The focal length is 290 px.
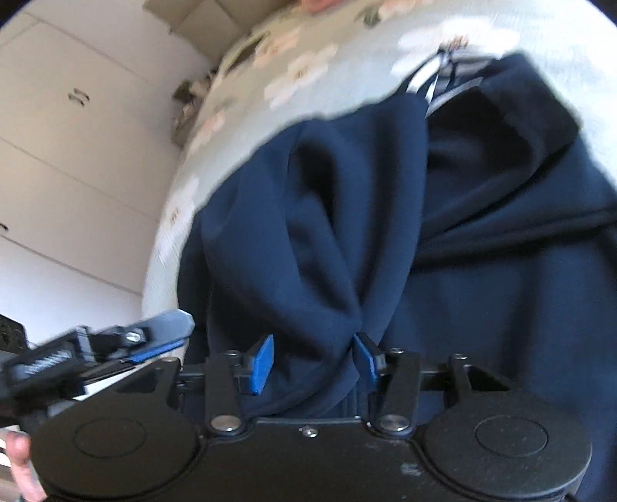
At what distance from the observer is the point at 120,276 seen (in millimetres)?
1111

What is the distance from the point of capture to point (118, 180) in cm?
118.5

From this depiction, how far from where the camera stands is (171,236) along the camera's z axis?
542mm

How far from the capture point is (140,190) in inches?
50.90

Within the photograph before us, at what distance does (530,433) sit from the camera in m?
0.04

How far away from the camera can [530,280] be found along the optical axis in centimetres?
15.2

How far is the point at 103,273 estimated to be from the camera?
1038mm

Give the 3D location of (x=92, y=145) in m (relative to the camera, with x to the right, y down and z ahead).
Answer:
(-1.159, -0.651, 1.057)

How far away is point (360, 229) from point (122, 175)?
1.54 metres

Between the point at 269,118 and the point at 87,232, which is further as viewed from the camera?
the point at 87,232

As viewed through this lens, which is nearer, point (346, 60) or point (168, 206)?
point (346, 60)

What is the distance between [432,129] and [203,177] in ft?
1.59

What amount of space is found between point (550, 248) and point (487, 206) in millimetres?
61

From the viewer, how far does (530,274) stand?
0.501 ft

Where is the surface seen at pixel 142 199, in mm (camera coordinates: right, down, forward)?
(-913, -376, 1297)

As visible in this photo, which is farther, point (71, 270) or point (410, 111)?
point (71, 270)

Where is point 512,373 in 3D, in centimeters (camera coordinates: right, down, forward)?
(12.6, 6.6, 13.9)

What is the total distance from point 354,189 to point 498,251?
113 millimetres

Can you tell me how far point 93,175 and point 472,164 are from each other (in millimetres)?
1550

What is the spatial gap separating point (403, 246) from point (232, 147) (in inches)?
19.07

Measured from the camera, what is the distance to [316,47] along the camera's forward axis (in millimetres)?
521

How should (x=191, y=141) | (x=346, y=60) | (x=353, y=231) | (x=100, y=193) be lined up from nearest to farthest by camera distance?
(x=353, y=231)
(x=346, y=60)
(x=191, y=141)
(x=100, y=193)

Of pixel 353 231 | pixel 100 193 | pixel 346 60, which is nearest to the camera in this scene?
pixel 353 231
